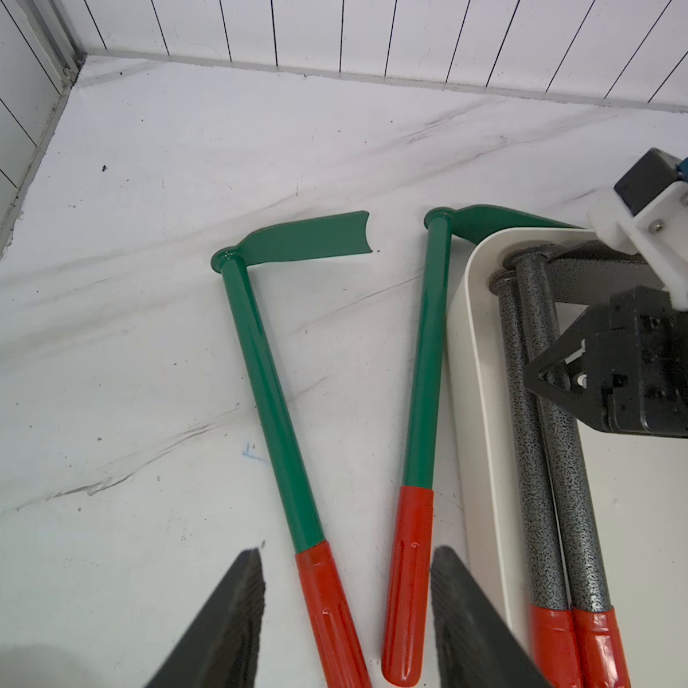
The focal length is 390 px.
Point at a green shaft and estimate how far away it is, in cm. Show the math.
Location: (292, 481)
Endpoints: (228, 254), (310, 547)
Span in the image = √((310 − 228)² + (547 − 254)²) = 304 px
Physical span ≈ 22.1 cm
Depth = focal length × physical span ÷ span in the image = 390 × 22.1 ÷ 304 = 28.4 cm
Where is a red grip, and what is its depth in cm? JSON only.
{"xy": [323, 591], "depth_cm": 24.4}
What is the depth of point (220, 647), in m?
0.064
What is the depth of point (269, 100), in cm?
42.5
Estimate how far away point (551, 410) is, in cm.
26.5
